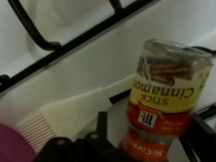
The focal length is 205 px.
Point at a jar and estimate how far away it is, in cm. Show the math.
Pixel: (165, 100)
Opposite edges: (129, 95), (191, 114)
Span in pixels = sqrt((191 - 129)^2 + (114 - 95)^2) = 65 px
Physical span: about 4.6 cm
Distance = focal length * physical span / span in pixels = 205 * 4.6 / 65 = 14.5 cm
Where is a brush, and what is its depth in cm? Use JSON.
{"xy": [76, 109], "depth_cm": 19.5}
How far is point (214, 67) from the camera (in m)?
0.180
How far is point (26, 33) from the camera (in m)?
0.191
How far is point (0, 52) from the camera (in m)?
0.199
